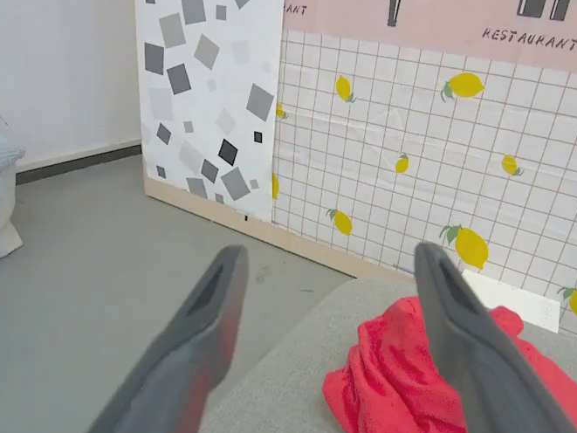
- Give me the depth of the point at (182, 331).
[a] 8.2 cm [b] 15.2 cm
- a
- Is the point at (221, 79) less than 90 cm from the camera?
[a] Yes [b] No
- b
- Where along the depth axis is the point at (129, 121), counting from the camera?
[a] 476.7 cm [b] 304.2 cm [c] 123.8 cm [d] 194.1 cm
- d
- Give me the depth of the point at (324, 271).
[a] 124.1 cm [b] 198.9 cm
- a
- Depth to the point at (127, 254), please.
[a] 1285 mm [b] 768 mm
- a
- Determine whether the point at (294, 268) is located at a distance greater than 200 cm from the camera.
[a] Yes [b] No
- b
